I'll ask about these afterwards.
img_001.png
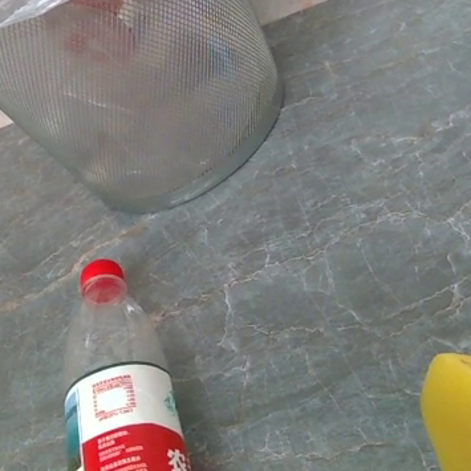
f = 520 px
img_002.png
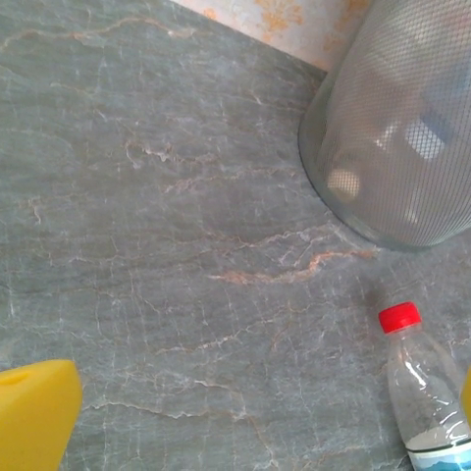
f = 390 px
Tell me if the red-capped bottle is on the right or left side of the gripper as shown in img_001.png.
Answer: left
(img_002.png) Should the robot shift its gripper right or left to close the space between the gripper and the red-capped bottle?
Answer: right
